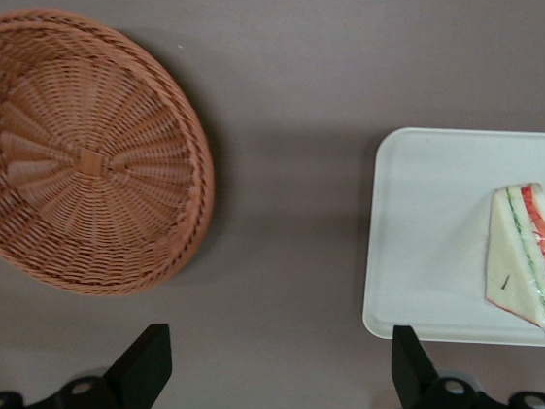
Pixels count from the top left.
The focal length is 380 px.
To grasp the sandwich, the jaws have to slide right.
To reach the cream tray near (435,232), the hand has to go right.
The hand-frame displacement from the fingertips to the round reddish-brown wicker basket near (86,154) is 0.24 meters to the left, 0.07 meters up and 0.27 meters forward.
